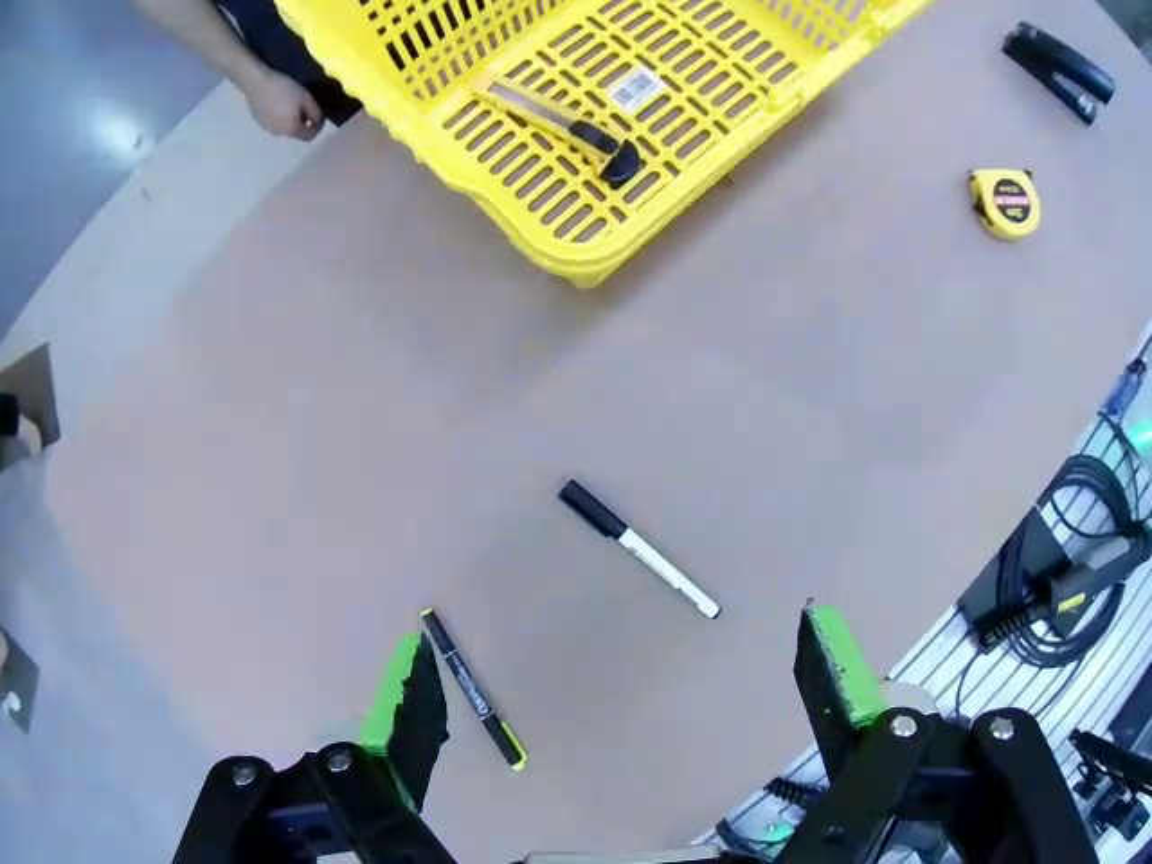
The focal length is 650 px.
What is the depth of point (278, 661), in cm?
44.2
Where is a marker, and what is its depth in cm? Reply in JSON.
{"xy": [573, 494], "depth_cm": 43.1}
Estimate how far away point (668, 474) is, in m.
0.440
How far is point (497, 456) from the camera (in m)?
0.443
